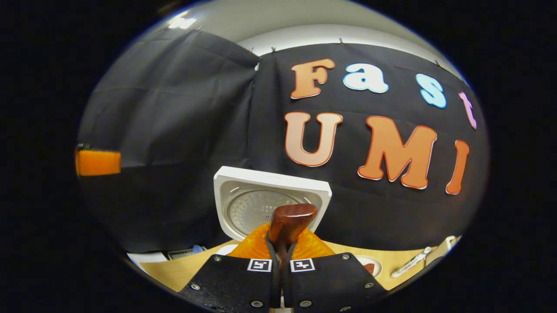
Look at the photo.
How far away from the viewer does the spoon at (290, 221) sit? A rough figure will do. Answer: 86 millimeters
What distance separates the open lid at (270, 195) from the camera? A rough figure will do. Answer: 250 millimeters
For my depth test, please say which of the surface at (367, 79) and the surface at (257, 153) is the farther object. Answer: the surface at (257, 153)
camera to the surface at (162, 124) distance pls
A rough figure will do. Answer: 450 millimeters
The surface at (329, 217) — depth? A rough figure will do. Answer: 634 millimeters
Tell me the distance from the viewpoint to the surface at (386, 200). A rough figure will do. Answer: 488 millimeters
